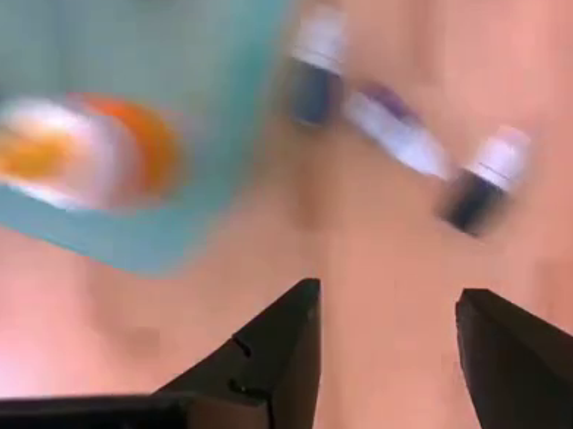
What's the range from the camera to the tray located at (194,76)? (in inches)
roughly 8.7 inches

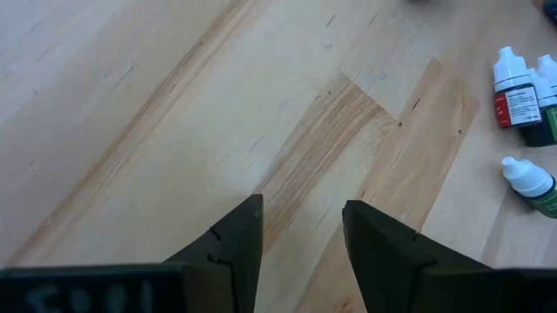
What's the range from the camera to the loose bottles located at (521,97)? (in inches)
roughly 6.2 inches

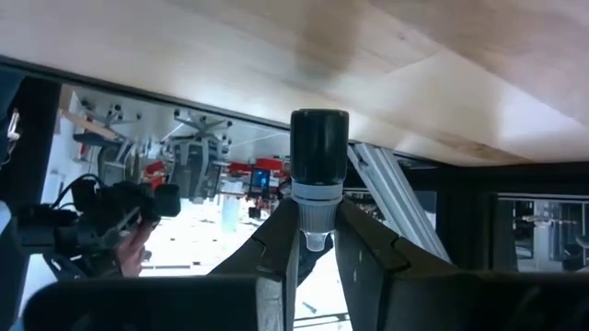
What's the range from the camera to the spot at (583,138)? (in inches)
roughly 5.1 inches

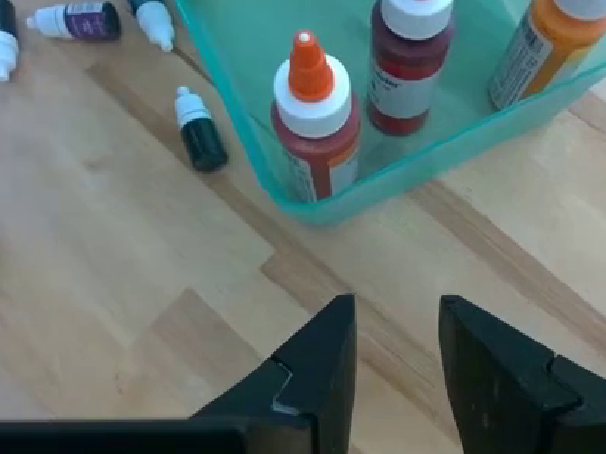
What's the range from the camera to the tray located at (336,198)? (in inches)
roughly 7.9 inches

